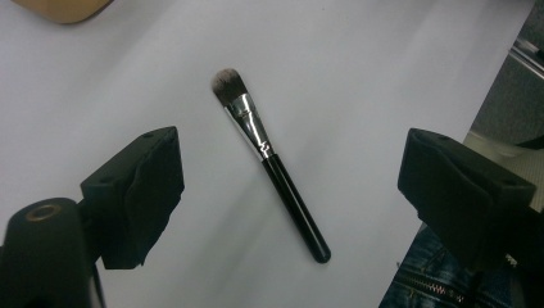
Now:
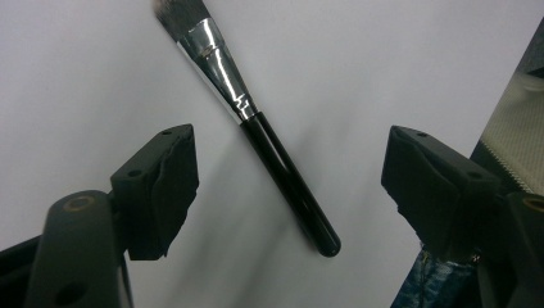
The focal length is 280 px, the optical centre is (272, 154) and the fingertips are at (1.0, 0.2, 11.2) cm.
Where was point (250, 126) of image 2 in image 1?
[269, 162]
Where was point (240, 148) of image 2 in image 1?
[260, 178]
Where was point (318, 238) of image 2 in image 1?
[313, 247]
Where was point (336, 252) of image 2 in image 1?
[327, 259]
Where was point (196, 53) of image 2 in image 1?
[237, 114]
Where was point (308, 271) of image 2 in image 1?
[302, 276]
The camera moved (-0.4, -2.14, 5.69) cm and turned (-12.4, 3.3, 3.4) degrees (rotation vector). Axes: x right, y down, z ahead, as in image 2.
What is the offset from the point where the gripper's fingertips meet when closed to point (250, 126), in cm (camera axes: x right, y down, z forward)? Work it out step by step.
In image 1: (269, 162)
Lens distortion: small
With the camera's turn undone = (269, 162) rotated by (12.4, -3.3, -3.4) degrees = (251, 101)
Shift in y = 101 - 126 = -25 px
Pixels from centre = 101 - 154 = -53 px
Depth = (focal length · move down - pixels from centre · move ahead) / shift = (280 · (-2.14) - (-53) · 5.69) / (-25) = (-599.2 - (-301.57)) / (-25) = -297.63 / (-25) = 11.9 cm
Right of the camera = (x - centre x) · depth / focal length = (250 - 272) · 11.9 / 280 = -0.9 cm
Down from the camera = (y - centre y) · depth / focal length = (126 - 154) · 11.9 / 280 = -1.2 cm
From the fingertips = (right, down, depth) - fingertips = (-0.9, -1.2, 11.9) - (1.0, 0.2, 11.2) = (-1.9, -1.4, 0.7) cm
Would the fingertips close on that exact spot? maybe
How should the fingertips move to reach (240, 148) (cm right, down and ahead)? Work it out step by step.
In image 1: (260, 178)
Lens distortion: small
With the camera's turn undone = (260, 178) rotated by (12.4, -3.3, -3.4) degrees = (243, 118)
Shift in y = 118 - 148 = -30 px
Pixels from centre = 118 - 154 = -36 px
Depth = (focal length · move down - pixels from centre · move ahead) / shift = (280 · (-2.14) - (-36) · 5.69) / (-30) = (-599.2 - (-204.84)) / (-30) = -394.36 / (-30) = 13.1 cm
Right of the camera = (x - centre x) · depth / focal length = (240 - 272) · 13.1 / 280 = -1.5 cm
Down from the camera = (y - centre y) · depth / focal length = (148 - 154) · 13.1 / 280 = -0.3 cm
From the fingertips = (right, down, depth) - fingertips = (-1.5, -0.3, 13.1) - (1.0, 0.2, 11.2) = (-2.5, -0.5, 1.9) cm
Would the fingertips close on that exact spot? no
